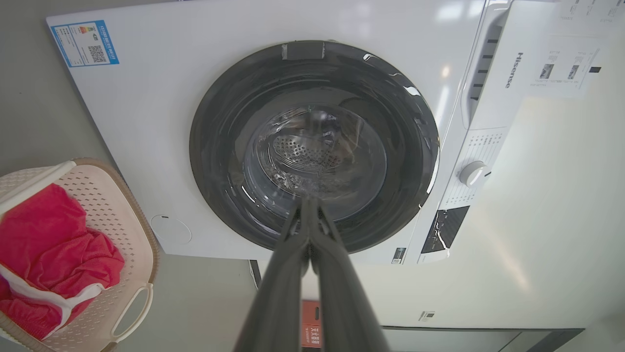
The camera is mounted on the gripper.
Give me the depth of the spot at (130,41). Maybe 0.368 m.
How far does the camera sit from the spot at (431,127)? About 0.426 m from the camera.
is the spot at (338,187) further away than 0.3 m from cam Yes.
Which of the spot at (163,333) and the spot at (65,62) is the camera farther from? That's the spot at (163,333).
